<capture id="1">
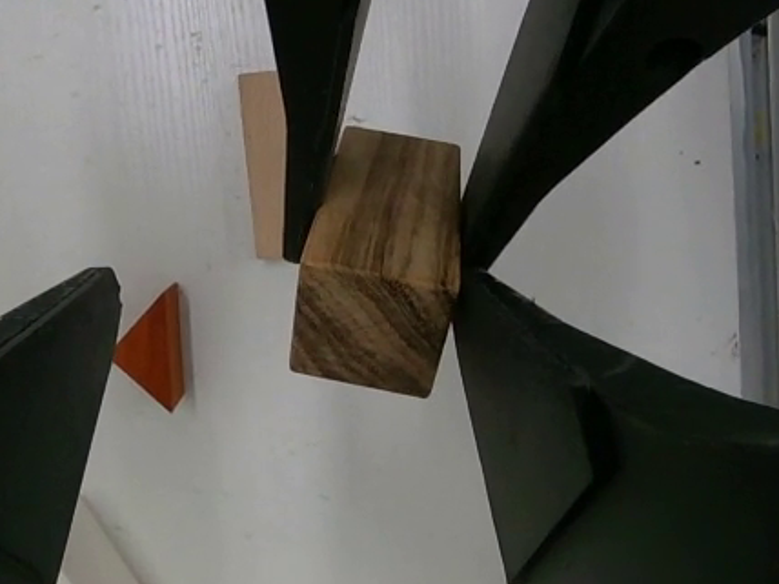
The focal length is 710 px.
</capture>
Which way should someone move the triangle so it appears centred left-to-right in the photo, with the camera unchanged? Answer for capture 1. Right.
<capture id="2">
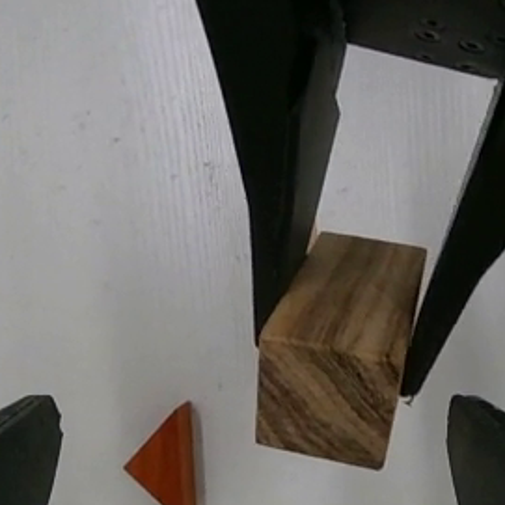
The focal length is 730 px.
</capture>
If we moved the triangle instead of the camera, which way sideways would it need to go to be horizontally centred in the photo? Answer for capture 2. Right.
